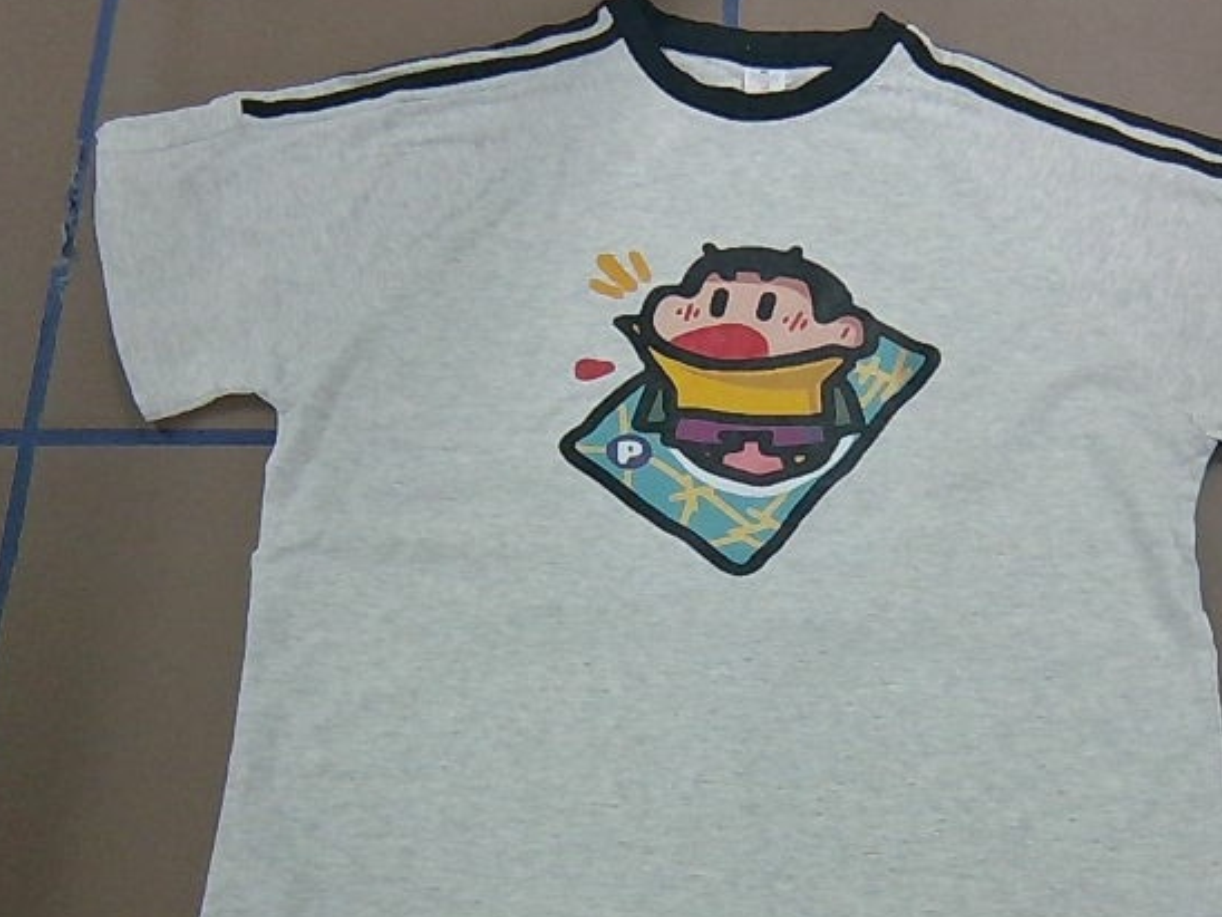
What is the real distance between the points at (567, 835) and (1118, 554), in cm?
34.1
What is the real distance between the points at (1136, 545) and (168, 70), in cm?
66.5
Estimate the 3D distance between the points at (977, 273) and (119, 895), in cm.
59.1
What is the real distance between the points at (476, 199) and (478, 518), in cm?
21.3
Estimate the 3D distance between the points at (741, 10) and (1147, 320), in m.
0.337
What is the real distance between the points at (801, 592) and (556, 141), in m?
0.338
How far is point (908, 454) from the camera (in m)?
0.895
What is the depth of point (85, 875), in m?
0.802
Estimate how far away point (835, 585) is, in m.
0.859
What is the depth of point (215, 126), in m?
0.961
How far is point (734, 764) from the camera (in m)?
0.826
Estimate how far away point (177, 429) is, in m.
0.897
